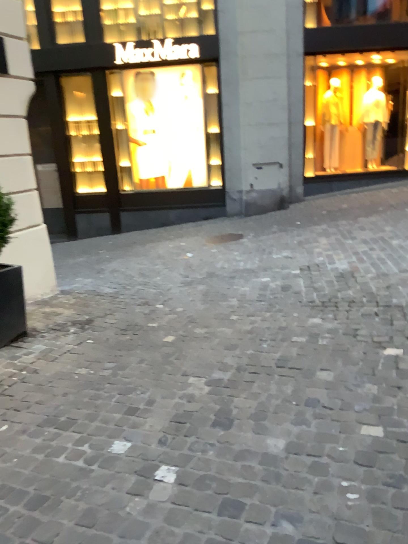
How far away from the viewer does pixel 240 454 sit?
6.40 ft

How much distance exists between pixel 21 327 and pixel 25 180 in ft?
5.32

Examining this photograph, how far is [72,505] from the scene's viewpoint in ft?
5.74

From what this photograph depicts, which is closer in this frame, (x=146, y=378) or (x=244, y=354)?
(x=146, y=378)

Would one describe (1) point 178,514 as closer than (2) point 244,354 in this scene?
Yes

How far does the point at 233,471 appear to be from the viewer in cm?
185

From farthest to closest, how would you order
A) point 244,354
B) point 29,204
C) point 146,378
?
point 29,204 > point 244,354 > point 146,378

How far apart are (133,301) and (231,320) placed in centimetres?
126

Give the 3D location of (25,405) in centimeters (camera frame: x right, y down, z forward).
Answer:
(-104, 82, 262)

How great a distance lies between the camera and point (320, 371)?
2.63 m

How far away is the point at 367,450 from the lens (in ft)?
6.17

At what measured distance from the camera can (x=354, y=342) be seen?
303 cm

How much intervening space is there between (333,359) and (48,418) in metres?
1.70

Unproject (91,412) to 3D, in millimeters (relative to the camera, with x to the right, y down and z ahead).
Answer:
(-609, 797, 2445)

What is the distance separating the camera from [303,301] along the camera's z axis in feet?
13.1

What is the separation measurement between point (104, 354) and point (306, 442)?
1765 mm

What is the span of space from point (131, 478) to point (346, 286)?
306 centimetres

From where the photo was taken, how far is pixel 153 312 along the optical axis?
4180 millimetres

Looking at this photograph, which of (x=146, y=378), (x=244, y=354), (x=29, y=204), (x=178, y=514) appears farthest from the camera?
(x=29, y=204)

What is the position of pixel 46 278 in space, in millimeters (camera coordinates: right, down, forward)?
(-1547, 122, 4441)

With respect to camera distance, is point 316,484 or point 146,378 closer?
point 316,484

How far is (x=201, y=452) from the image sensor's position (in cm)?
199

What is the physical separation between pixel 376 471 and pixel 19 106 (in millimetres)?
4357
